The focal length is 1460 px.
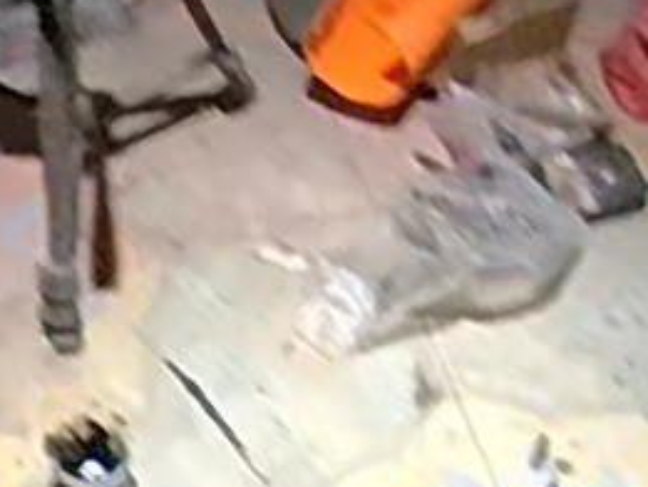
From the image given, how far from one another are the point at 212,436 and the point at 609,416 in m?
0.330

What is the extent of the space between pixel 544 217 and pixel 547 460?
0.216 meters

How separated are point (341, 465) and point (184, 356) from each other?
0.531 ft

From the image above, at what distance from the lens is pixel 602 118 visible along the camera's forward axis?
136.2cm

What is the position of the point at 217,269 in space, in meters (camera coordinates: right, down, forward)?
(-0.094, 0.023, 1.289)

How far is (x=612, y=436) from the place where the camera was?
122.6 cm

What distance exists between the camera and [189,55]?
1.328 m

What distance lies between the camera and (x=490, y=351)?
4.090 ft

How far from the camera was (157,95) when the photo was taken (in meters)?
1.374

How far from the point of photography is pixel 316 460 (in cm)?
118.9

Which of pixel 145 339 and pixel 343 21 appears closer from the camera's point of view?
pixel 145 339

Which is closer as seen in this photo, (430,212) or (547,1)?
(430,212)

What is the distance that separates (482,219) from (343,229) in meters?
0.123

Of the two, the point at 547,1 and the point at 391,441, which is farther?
the point at 547,1

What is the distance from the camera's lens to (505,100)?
1329mm

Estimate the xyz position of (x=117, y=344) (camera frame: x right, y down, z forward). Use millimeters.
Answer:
(-175, 85, 1232)

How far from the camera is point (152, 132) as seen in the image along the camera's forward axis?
1337mm

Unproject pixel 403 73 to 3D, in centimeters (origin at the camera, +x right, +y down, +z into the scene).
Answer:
(7.2, -15.5, 134.0)

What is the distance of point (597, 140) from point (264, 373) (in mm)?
375

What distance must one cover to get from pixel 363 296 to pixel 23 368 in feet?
0.963

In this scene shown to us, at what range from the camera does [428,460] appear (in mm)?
1188
